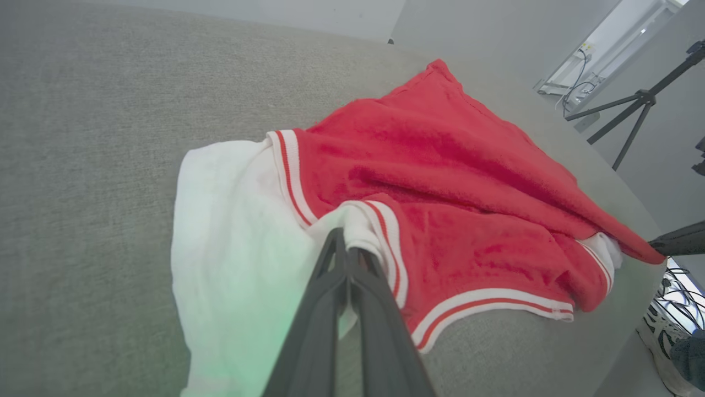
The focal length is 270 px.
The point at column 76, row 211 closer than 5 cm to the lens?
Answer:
No.
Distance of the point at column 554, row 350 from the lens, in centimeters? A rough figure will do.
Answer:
The point at column 554, row 350 sits about 19 cm away.
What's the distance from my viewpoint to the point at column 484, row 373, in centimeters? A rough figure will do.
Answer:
I'd estimate 16 cm.
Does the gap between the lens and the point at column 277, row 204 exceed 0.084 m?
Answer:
Yes.
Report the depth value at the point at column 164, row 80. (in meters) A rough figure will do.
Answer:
Looks like 0.19 m.
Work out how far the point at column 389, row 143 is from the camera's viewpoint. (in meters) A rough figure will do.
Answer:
0.21 m from the camera.
